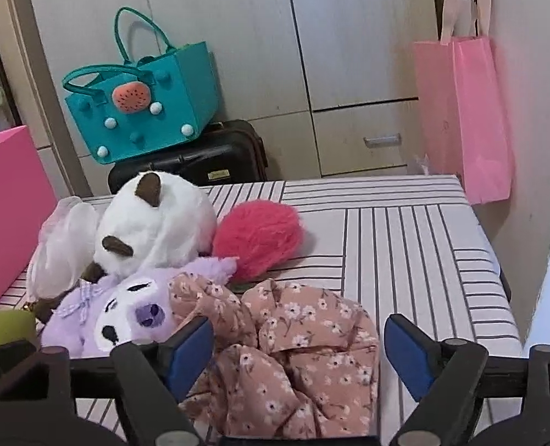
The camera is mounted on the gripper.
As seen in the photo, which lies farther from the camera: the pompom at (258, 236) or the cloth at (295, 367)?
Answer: The pompom.
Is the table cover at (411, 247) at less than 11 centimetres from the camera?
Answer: No.
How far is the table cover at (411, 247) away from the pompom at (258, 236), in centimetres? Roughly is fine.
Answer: 10 centimetres.
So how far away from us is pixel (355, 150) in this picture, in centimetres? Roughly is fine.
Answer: 108 centimetres.
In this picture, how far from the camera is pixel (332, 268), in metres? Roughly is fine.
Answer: 0.25 metres.
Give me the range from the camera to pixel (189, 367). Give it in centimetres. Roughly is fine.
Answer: 11 centimetres.
